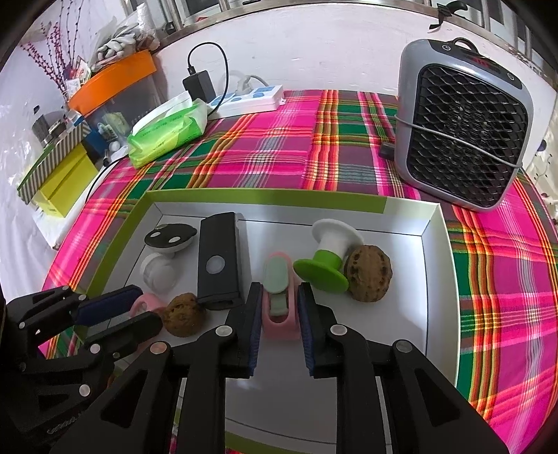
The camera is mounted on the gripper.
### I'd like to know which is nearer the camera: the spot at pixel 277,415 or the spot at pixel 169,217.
The spot at pixel 277,415

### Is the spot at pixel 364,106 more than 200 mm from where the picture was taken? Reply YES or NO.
YES

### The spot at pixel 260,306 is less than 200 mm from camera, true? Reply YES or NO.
YES

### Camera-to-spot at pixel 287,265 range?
118 mm

